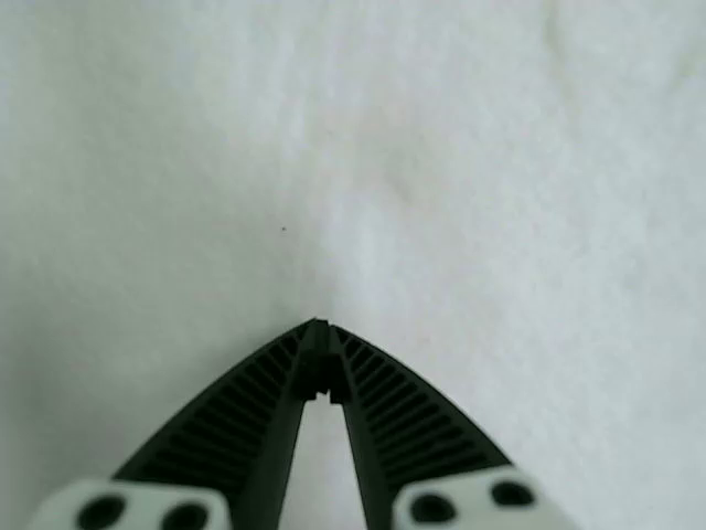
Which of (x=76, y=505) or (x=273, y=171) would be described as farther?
(x=273, y=171)

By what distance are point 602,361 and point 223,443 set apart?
92mm

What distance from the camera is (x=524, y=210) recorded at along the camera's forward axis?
121 mm

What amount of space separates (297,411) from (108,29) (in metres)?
0.106

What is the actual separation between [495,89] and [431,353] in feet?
0.218

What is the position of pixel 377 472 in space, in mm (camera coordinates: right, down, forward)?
(4, 34, 83)

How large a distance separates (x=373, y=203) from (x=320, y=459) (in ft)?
0.232

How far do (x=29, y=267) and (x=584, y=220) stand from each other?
0.147 m

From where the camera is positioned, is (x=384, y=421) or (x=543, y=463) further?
(x=543, y=463)

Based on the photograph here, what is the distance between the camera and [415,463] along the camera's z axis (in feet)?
0.276

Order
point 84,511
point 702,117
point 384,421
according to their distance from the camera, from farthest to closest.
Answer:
point 702,117, point 384,421, point 84,511

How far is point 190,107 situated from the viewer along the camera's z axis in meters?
0.127

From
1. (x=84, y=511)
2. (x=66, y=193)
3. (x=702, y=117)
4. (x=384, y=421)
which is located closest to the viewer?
(x=84, y=511)

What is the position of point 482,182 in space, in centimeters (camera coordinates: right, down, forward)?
(3.2, -2.0, 12.1)

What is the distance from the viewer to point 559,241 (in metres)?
0.121

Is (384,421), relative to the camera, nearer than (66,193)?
Yes

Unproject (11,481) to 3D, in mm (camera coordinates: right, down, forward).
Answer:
(-102, 65, 149)

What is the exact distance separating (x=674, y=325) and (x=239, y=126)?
11.8cm

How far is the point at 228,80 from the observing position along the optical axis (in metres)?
0.125

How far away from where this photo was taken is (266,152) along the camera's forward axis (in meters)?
0.126

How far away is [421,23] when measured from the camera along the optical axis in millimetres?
118

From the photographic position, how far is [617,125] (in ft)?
0.381

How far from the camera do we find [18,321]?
141 millimetres
